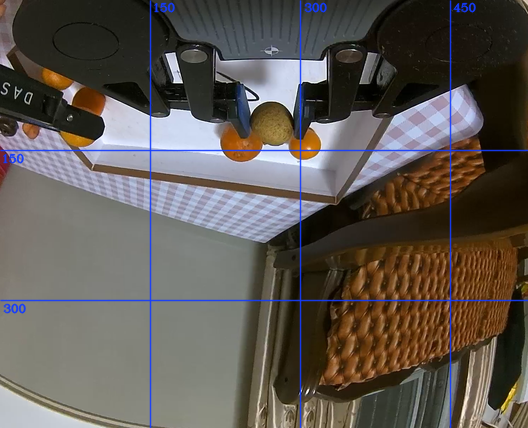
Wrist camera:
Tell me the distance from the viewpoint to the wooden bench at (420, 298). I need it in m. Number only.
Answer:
0.61
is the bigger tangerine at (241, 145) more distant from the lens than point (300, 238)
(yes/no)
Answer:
no
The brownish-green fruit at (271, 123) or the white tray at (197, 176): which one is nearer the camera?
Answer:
brownish-green fruit
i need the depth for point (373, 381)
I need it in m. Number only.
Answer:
0.59
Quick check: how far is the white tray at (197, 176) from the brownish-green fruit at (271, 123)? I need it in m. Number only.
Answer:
0.19
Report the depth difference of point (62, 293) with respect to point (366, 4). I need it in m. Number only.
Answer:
0.41
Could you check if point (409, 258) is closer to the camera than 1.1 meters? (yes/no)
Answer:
yes
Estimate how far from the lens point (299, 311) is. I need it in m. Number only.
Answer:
0.58
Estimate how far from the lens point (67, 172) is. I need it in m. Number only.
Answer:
0.43
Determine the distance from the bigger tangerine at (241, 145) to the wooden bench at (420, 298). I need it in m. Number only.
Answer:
0.65
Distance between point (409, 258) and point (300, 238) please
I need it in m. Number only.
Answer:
0.28
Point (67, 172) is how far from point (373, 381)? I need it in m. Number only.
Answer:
0.92
